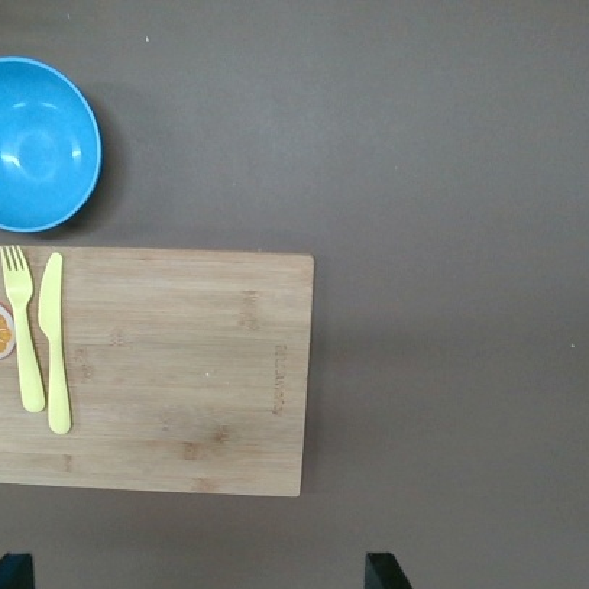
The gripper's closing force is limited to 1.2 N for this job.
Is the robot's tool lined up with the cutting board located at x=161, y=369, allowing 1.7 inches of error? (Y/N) N
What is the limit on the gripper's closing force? 1.2 N
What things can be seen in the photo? A blue bowl, a wooden board, a yellow-green fork and knife, part of a small white and orange item, and dark gripper tips
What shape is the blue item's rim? Its rim is round, though the photo's edge cuts part of it off.
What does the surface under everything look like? It is a plain, flat grey surface.
